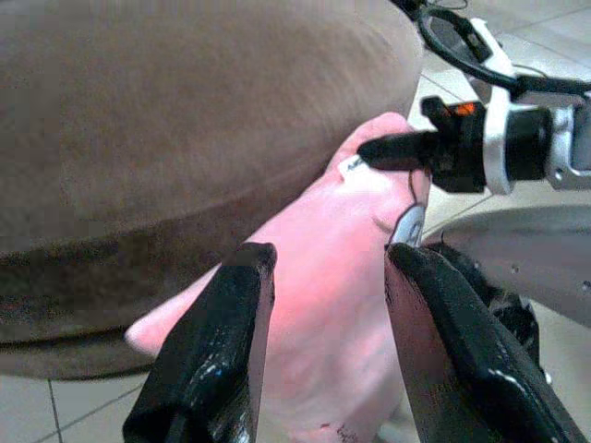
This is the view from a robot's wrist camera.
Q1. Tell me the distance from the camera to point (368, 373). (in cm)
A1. As far as I can tell, point (368, 373) is 34.0 centimetres from the camera.

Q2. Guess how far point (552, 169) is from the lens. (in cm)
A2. The camera sees point (552, 169) at a depth of 22.5 centimetres.

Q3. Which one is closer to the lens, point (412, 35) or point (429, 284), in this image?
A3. Comparing how far point (412, 35) and point (429, 284) are from the camera, the nearer is point (429, 284).

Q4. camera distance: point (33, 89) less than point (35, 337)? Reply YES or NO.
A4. YES.

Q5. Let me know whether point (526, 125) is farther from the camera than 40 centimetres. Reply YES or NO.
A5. NO.

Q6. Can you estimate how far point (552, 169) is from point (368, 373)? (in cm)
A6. Point (368, 373) and point (552, 169) are 22.2 centimetres apart.

